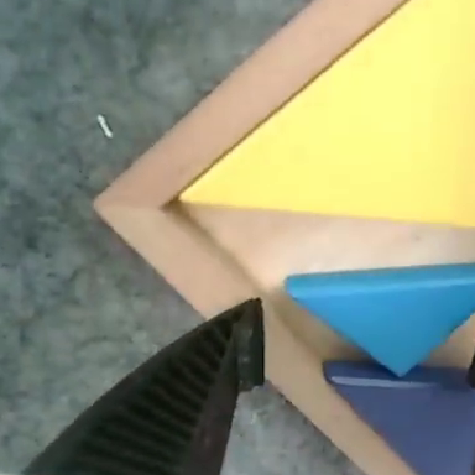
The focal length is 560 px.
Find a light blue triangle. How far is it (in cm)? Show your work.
Location: (397, 313)
Edge pixels: (397, 268), (404, 372)
Apparent size = √((404 - 397)² + (372 - 268)²) = 104 px
True size ≈ 2.5 cm
Distance from the camera = focal length × true size / apparent size = 560 × 2.5 / 104 = 13.5 cm
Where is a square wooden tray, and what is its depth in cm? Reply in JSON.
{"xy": [224, 256], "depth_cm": 12.3}
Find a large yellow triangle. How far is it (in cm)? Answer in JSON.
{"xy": [424, 126], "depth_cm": 10.6}
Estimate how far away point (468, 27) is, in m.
0.099
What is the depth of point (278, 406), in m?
0.145
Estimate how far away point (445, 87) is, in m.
0.103
